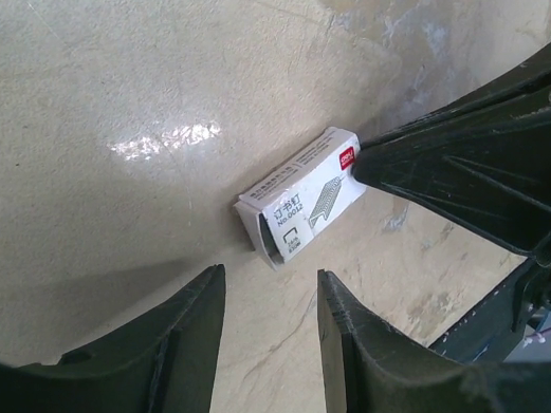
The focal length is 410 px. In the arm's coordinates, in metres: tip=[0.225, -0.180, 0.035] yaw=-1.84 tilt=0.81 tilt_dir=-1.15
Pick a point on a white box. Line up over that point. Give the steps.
White box: pixel (285, 210)
Going straight down, the gripper lands at: (230, 250)
Error right in the picture ≈ 0.015 m
Error up in the picture ≈ 0.019 m
Picture right, in the arm's axes = (cos(yaw), sin(yaw)) = (cos(-1.84), sin(-1.84)) = (-0.266, -0.964)
Picture up, in the arm's axes = (-sin(yaw), cos(yaw)) = (0.964, -0.266)
Move = error right × picture right + error up × picture up = 0.015 × (-0.266, -0.964) + 0.019 × (0.964, -0.266) = (0.014, -0.020) m
Goal = tip + move = (0.225, -0.180) + (0.014, -0.020) = (0.239, -0.200) m
Distance to move = √(0.014² + (-0.020)²) = 0.024 m
Already lined up (within 0.02 m)? 0.024 ≥ 0.02, so no
